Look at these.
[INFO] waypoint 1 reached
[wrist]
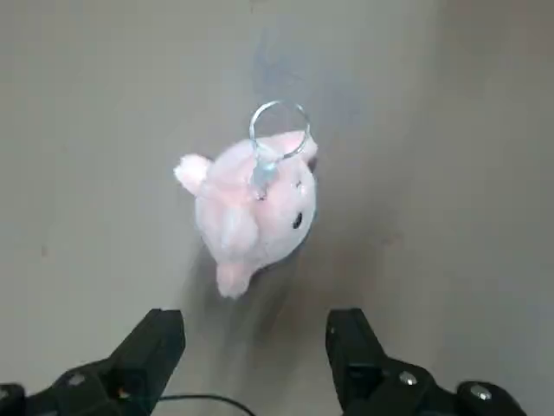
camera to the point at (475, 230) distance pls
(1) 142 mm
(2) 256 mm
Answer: (2) 256 mm
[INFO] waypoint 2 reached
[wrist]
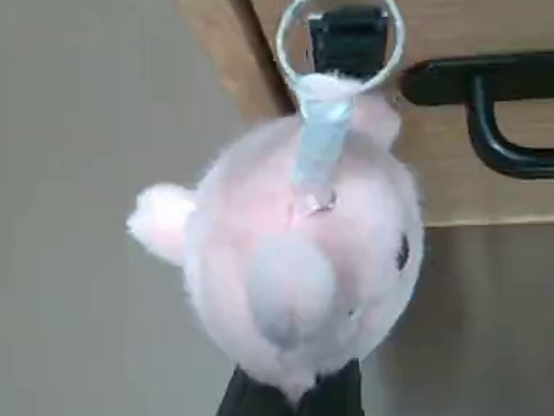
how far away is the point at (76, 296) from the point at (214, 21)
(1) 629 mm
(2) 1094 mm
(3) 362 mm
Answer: (3) 362 mm
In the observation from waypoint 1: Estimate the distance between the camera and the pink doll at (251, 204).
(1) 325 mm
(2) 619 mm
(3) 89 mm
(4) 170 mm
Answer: (4) 170 mm
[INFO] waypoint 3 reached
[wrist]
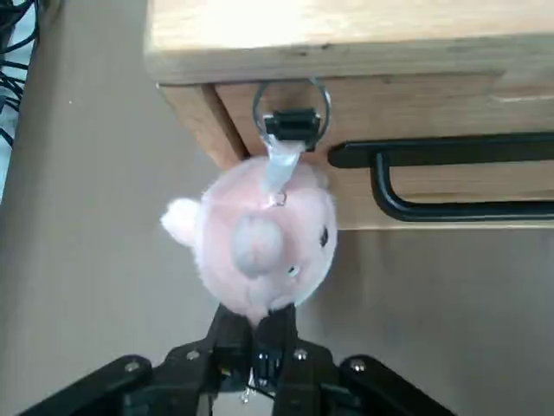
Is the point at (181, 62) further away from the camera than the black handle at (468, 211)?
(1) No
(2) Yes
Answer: (1) No
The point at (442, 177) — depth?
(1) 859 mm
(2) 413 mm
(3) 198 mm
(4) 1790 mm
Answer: (3) 198 mm
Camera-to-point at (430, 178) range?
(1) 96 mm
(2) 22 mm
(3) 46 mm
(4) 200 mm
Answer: (4) 200 mm
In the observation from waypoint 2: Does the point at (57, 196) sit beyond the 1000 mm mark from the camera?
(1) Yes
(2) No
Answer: (2) No
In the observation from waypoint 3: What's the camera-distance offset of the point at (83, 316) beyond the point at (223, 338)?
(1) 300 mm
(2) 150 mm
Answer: (1) 300 mm
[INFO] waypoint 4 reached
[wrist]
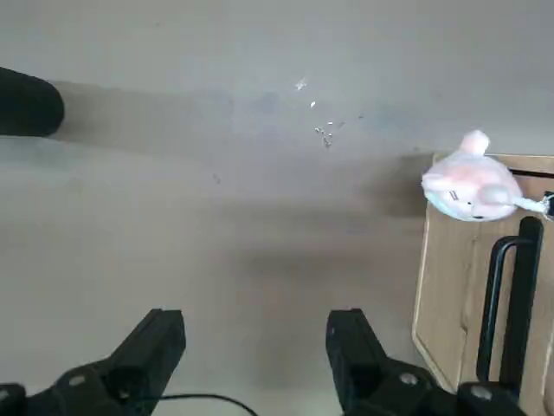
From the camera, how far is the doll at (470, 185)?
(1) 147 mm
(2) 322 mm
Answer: (2) 322 mm
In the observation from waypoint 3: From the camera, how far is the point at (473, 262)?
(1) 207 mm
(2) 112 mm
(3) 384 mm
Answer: (3) 384 mm
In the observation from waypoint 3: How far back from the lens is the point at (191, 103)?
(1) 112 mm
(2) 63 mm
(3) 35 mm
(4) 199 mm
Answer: (1) 112 mm
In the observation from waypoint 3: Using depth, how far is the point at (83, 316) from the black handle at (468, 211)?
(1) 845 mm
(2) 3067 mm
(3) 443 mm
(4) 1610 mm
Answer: (3) 443 mm
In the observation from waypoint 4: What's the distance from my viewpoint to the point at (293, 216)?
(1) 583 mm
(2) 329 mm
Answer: (1) 583 mm
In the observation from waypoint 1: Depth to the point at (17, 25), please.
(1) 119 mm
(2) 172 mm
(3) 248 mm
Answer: (3) 248 mm
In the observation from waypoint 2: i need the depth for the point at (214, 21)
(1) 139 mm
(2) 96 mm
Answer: (1) 139 mm
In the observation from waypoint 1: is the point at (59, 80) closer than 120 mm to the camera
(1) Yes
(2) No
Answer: (2) No
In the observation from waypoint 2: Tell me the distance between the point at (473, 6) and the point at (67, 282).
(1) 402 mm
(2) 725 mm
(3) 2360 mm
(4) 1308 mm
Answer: (1) 402 mm
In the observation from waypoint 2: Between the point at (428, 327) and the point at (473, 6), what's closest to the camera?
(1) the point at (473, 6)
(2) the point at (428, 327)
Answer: (1) the point at (473, 6)
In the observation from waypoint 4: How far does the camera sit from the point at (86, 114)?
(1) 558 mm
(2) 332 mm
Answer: (1) 558 mm
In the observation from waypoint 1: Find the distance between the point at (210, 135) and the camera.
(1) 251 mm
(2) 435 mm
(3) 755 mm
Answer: (1) 251 mm
